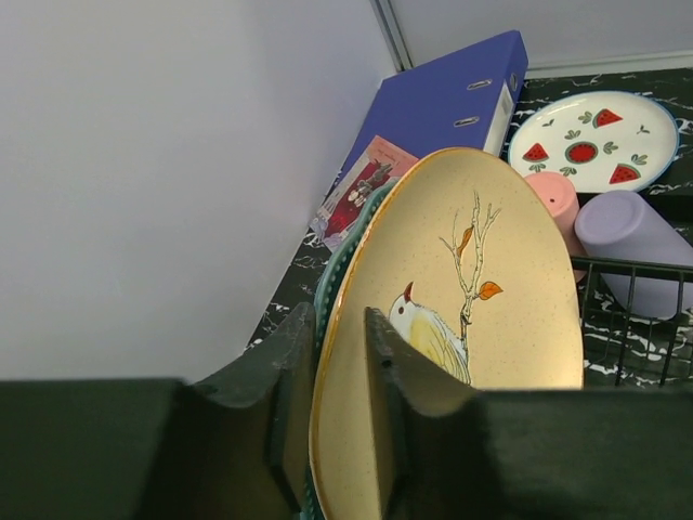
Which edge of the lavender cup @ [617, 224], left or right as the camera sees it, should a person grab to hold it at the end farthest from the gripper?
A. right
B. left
A

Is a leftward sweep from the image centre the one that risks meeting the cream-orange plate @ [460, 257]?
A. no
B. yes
A

